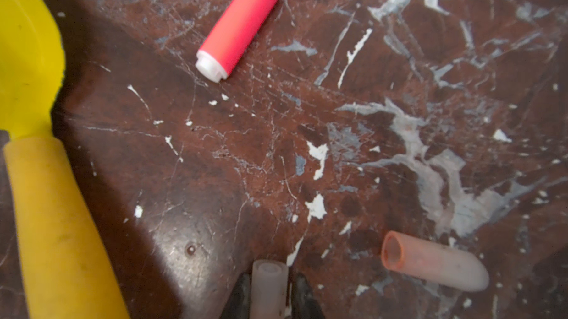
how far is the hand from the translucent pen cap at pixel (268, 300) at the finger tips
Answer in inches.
0.4 inches
